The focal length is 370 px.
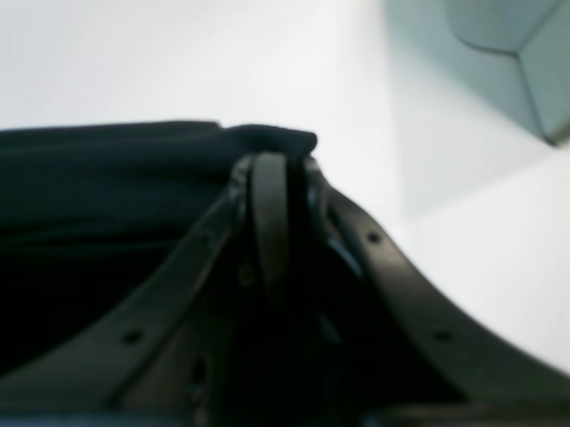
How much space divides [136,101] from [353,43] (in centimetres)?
18.4

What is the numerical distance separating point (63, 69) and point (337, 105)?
0.647 ft

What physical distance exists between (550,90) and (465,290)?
0.193 meters

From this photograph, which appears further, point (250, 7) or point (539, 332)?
point (250, 7)

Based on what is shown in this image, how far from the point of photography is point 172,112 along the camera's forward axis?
0.835 feet

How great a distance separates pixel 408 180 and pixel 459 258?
62 millimetres

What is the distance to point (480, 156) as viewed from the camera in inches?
10.82

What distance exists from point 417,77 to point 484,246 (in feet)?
0.495

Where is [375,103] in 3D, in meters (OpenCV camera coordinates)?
(0.071, -0.086, 0.284)

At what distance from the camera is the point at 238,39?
0.294 metres

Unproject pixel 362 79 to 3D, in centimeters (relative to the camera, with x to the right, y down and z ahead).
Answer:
(6.2, -10.8, 29.4)

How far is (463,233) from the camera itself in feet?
0.799

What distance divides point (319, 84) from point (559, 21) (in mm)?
196

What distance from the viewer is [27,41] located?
0.266 meters

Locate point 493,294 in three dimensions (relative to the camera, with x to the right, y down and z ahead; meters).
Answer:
(0.131, 0.051, 0.228)

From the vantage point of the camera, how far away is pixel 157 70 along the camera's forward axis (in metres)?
0.269

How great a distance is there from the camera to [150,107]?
0.253 m

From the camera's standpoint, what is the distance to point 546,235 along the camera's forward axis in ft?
0.830

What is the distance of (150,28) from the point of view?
0.936 ft
